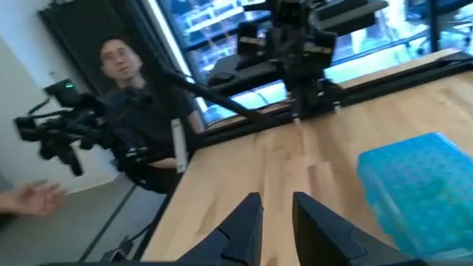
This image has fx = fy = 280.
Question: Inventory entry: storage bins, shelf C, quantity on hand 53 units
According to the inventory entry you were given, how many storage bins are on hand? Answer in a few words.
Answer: 53 units

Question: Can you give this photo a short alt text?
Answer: Robot workspace with a turquoise object

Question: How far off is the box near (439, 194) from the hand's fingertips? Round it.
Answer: 29 cm

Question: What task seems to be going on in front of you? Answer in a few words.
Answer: Unclear; perhaps handling the turquoise object

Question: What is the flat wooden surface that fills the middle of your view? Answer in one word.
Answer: Table

